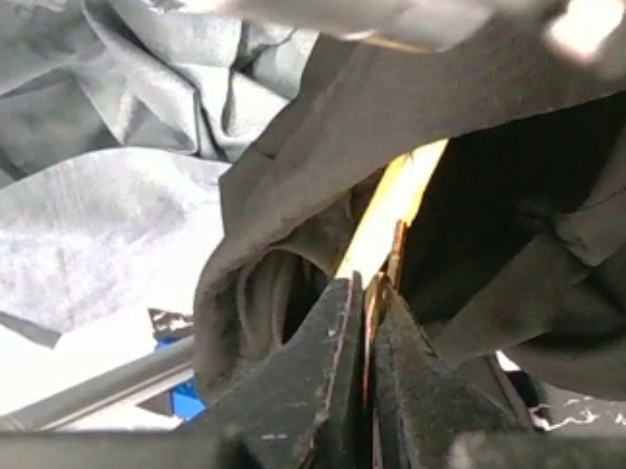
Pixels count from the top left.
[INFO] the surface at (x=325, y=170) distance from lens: 19 centimeters
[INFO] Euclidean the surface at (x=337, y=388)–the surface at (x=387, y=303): 4 centimeters
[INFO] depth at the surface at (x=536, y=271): 31 centimeters
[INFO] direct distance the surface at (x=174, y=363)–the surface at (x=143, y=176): 12 centimeters
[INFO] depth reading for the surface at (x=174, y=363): 46 centimeters
